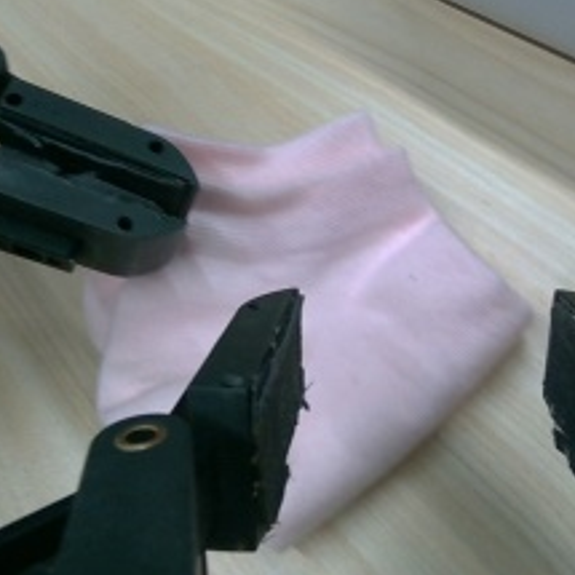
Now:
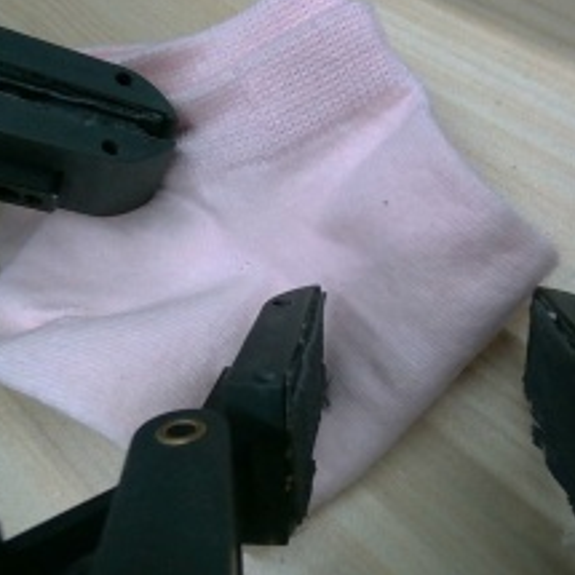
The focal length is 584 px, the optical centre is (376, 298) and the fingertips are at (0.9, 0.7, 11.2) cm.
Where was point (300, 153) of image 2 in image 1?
[347, 247]
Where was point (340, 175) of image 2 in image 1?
[374, 264]
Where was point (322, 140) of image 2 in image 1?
[364, 239]
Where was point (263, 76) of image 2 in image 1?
[326, 187]
